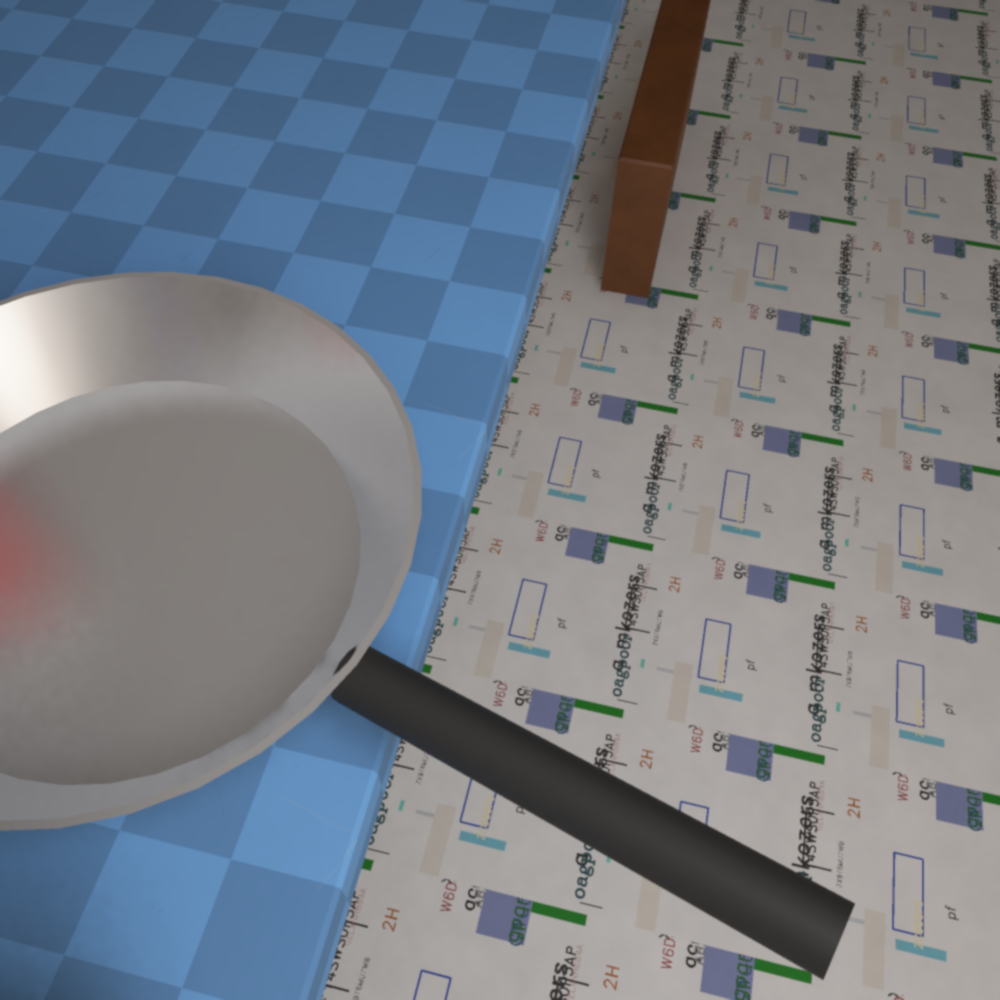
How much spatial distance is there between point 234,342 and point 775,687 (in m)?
1.02

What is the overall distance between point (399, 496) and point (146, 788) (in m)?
0.14

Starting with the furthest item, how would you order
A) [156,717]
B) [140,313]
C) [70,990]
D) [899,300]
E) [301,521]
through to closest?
[899,300] → [140,313] → [301,521] → [156,717] → [70,990]

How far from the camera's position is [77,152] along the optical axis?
54.7cm

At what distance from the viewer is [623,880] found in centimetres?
114.9

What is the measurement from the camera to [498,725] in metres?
0.31

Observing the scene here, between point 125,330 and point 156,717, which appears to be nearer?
point 156,717

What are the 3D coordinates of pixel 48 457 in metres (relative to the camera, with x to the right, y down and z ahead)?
(-0.194, -0.018, 0.427)

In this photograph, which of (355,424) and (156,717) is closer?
(156,717)

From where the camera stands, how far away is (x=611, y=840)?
0.941ft

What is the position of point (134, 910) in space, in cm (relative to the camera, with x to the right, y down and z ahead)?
(-12.2, 13.7, 33.0)

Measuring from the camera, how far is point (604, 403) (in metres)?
1.54

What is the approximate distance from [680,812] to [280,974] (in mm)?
141

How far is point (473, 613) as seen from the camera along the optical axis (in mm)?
1337

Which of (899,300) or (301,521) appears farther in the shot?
(899,300)

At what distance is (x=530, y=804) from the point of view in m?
0.30

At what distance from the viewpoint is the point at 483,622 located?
1330 millimetres

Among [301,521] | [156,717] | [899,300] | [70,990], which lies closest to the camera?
[70,990]

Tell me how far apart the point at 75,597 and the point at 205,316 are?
0.13 metres

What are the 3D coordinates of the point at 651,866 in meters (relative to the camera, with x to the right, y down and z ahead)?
(0.043, 0.104, 0.281)

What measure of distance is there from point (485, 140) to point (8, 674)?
14.57 inches

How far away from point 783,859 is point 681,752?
167mm

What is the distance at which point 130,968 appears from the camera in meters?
0.32
